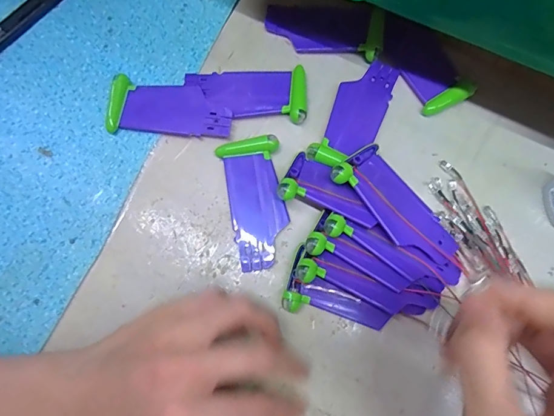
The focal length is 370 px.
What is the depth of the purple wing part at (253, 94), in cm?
27.4
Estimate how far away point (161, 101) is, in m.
0.268
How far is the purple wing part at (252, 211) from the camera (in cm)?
25.6
